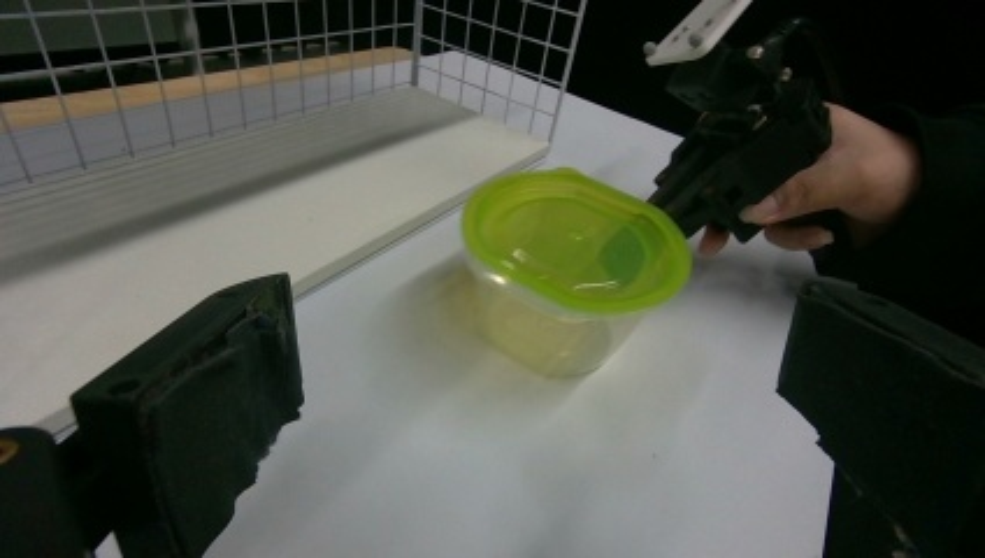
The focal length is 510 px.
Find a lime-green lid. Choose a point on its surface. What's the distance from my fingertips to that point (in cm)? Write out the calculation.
Where the fingertips would meet: pixel (535, 313), depth ~ 11.4 cm
Lime-green lid: pixel (577, 240), depth ~ 25.8 cm
Ahead = object depth - fingertip depth = 25.8 - 11.4 = 14.4 cm
Right of the fingertips ~ 3.4 cm
Down from the fingertips ~ -2.7 cm
Total distance = sqrt(ahead**2 + right**2 + down**2) = sqrt(14.4**2 + 3.4**2 + (-2.7)**2) = 15.0 cm
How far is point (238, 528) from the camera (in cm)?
16.5
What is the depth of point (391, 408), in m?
0.21
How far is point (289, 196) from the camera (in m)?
0.30
